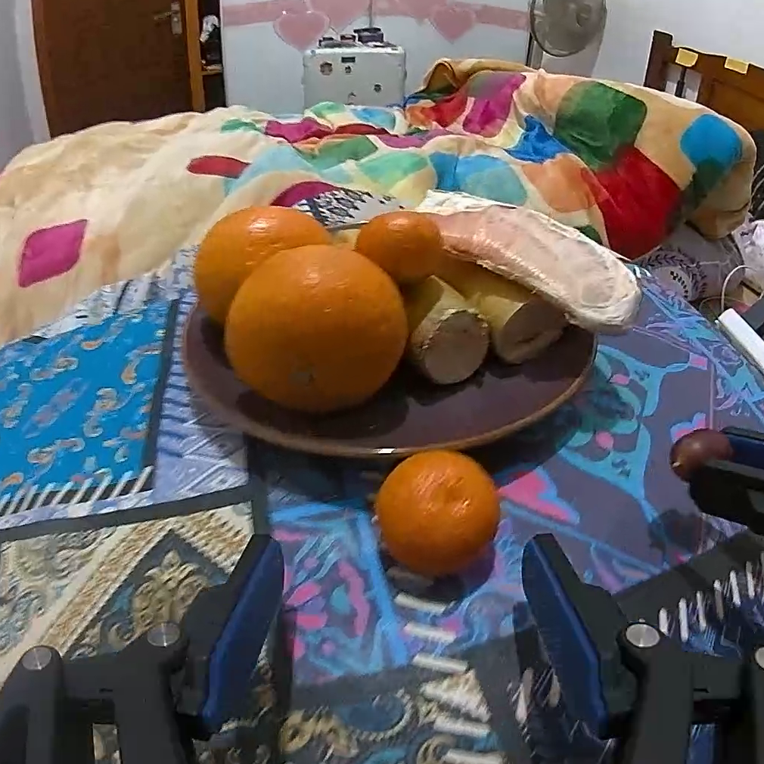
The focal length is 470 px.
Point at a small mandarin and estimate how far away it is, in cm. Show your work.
Location: (438, 510)
Edges: (385, 551), (489, 475)
Size in the image = sqrt((489 - 385)^2 + (551 - 475)^2) = 129 px
Real size ≈ 3.7 cm
Depth = focal length * real size / size in the image = 470 * 3.7 / 129 = 13.5 cm
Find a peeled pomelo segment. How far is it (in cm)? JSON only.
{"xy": [544, 269], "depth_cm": 17.1}
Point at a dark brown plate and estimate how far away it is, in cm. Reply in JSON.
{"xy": [448, 420], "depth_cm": 17.3}
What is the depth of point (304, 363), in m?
0.147
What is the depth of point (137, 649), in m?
0.067
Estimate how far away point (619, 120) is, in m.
0.514
